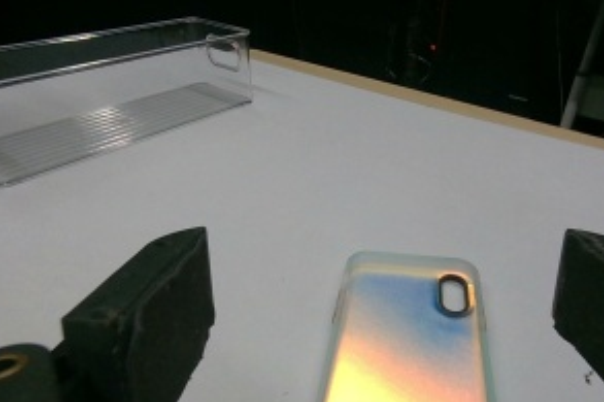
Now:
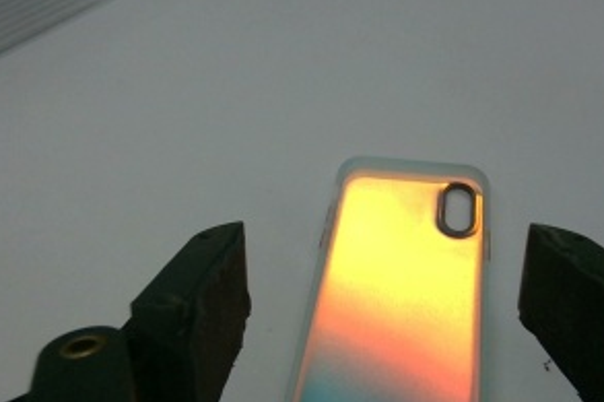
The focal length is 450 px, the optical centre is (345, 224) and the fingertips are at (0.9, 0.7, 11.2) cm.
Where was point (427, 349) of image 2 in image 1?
out of view
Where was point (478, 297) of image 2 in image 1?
[480, 361]
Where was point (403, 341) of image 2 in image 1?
[416, 397]
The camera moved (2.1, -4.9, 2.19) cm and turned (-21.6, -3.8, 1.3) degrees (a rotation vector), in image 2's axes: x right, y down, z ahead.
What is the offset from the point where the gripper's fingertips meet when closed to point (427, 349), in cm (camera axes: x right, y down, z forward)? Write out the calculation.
Same point in image 1: out of view, so can't triangulate
Depth ≈ 18.1 cm
Right of the camera = (x − centre x) × depth / focal length = (427 − 345) × 18.1 / 450 = 3.3 cm
Down from the camera = (y − centre y) × depth / focal length = (349 − 224) × 18.1 / 450 = 5.0 cm
From the fingertips = (right, down, depth) − fingertips = (3.3, 5.0, 18.1) − (0.9, 0.7, 11.2) = (2.4, 4.3, 6.9) cm
Would the fingertips close on that exact spot? no
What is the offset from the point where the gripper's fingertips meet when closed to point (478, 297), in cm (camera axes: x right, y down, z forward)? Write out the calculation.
Same point in image 1: (480, 361)
Lens distortion: small
With the camera's turn undone = (480, 361) rotated by (21.6, 3.8, -1.3) degrees = (509, 185)
Parallax in y = 185 − 297 = -112 px
Pixels from centre = 185 − 224 = -39 px
Depth = (focal length × move down − pixels from centre × move ahead) / parallax = (450 × (-4.9) − (-39) × 2.19) / (-112) = (-2205 − (-85.41)) / (-112) = -2119.59 / (-112) = 18.9 cm
Right of the camera = (x − centre x) × depth / focal length = (478 − 345) × 18.9 / 450 = 5.6 cm
Down from the camera = (y − centre y) × depth / focal length = (297 − 224) × 18.9 / 450 = 3.1 cm
From the fingertips = (right, down, depth) − fingertips = (5.6, 3.1, 18.9) − (0.9, 0.7, 11.2) = (4.7, 2.4, 7.7) cm
Would the fingertips close on that exact spot? no
